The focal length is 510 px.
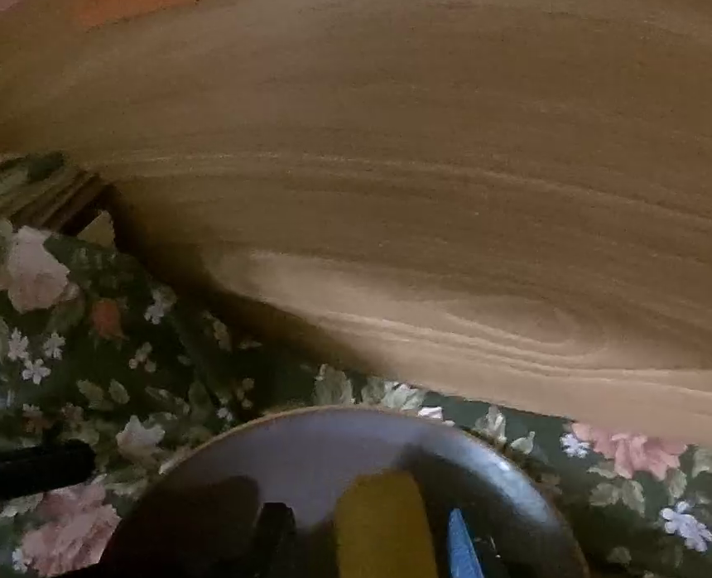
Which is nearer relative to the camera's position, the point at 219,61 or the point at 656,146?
the point at 656,146

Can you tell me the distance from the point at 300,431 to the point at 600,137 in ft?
0.578

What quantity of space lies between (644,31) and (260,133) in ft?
0.543

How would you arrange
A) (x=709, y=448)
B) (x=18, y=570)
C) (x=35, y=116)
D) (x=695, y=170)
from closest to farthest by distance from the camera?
(x=695, y=170)
(x=18, y=570)
(x=709, y=448)
(x=35, y=116)

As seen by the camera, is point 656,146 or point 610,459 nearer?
point 656,146

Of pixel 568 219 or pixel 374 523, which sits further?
pixel 568 219

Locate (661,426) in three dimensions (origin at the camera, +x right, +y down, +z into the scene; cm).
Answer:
(15.4, 6.2, 21.7)

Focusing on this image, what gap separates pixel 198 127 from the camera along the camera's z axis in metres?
0.237

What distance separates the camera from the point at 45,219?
0.240 meters

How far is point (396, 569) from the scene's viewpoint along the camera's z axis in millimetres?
143

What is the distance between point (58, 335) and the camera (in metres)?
0.225

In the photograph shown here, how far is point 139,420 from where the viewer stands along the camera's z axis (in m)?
0.259

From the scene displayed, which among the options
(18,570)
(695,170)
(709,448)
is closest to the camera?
(695,170)

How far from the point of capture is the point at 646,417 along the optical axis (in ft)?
0.721

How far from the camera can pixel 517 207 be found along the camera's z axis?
7.91 inches

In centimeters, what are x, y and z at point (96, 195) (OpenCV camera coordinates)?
(-15.2, -6.2, 27.3)

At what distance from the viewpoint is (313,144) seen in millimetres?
221

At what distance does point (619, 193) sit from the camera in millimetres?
178

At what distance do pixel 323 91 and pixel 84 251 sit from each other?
0.128 meters

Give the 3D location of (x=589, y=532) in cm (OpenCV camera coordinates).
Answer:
(10.0, 9.9, 18.3)

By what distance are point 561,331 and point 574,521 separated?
0.087 meters

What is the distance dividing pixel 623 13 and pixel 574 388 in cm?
17.4

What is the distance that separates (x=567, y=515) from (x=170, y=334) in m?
0.214
